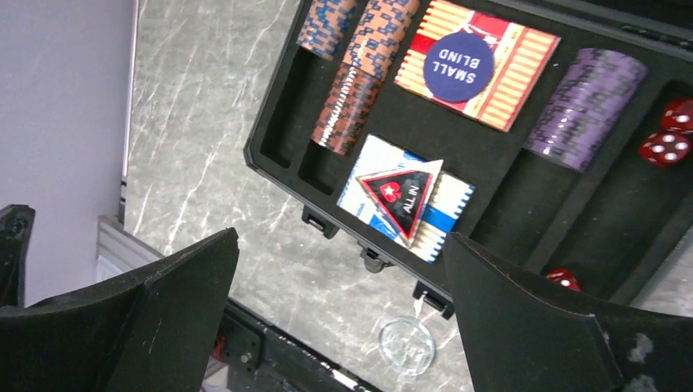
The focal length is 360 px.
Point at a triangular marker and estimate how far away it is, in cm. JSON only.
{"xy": [398, 188], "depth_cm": 26.3}
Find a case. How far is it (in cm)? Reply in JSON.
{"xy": [597, 222], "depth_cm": 24.1}
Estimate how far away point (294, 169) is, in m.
0.325
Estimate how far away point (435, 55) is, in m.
0.249
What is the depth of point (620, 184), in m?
0.234
